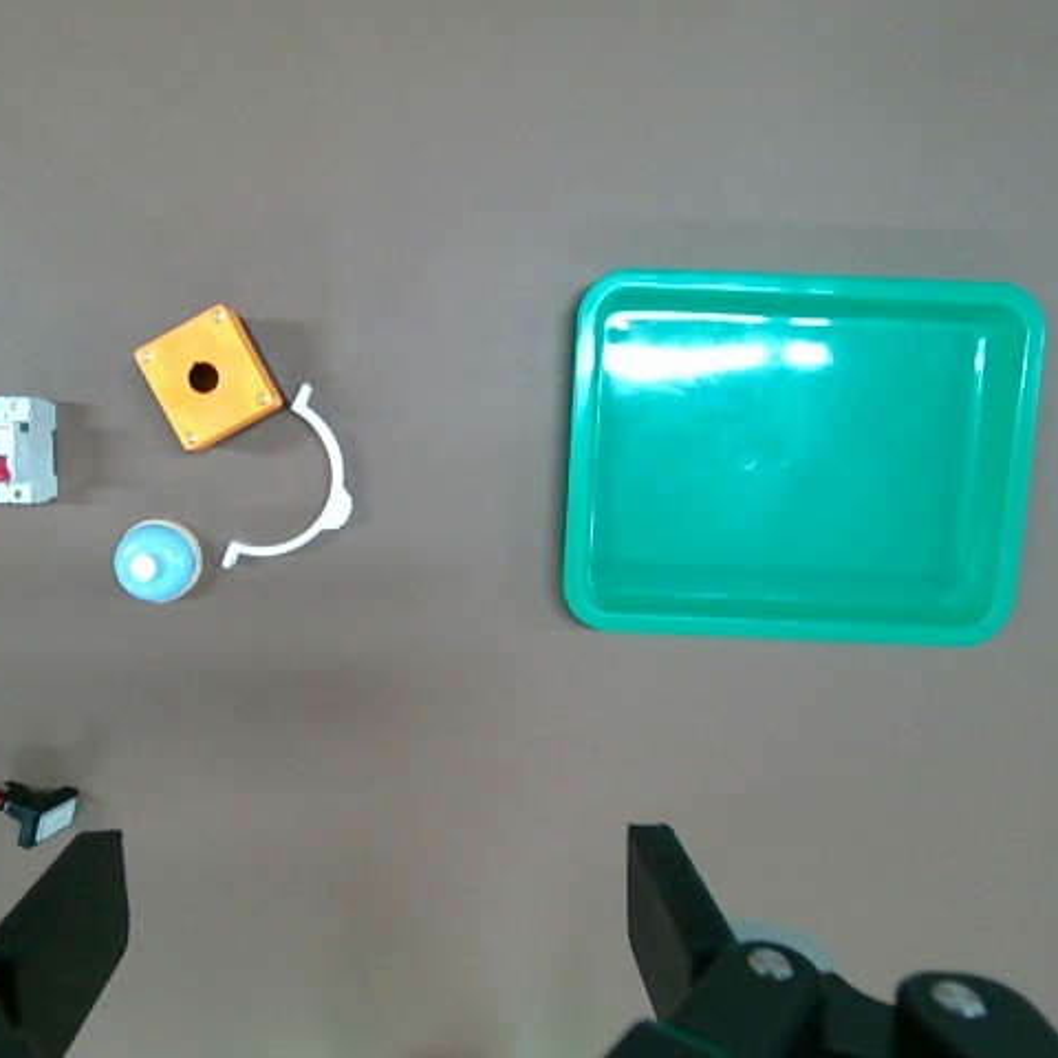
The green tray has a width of 0.329 m.
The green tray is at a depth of 0.640 m.
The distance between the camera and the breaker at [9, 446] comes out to 0.601 m.
